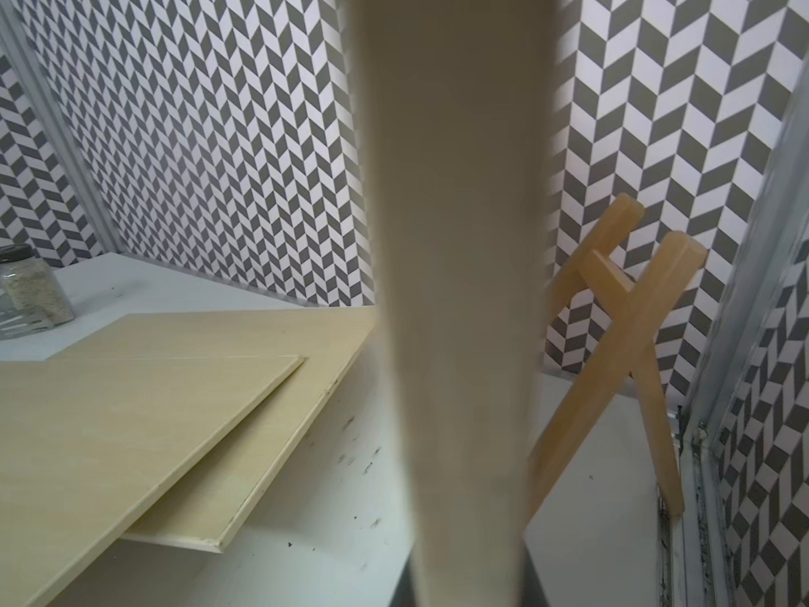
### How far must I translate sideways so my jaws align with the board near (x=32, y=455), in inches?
My estimate is 11.7 inches left.

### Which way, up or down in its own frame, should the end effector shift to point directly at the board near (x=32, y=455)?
It's down.

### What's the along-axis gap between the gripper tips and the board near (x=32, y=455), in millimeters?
The board near (x=32, y=455): 127 millimeters.

